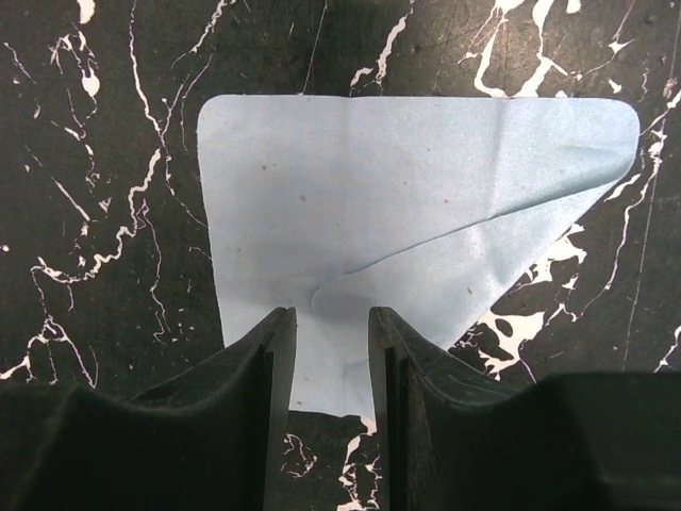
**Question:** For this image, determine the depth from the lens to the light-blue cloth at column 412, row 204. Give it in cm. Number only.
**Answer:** 14.4

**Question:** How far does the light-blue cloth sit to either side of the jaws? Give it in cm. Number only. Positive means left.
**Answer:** -3.3

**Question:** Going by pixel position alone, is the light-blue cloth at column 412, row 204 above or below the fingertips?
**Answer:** above

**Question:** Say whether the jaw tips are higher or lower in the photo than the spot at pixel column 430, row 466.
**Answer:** higher

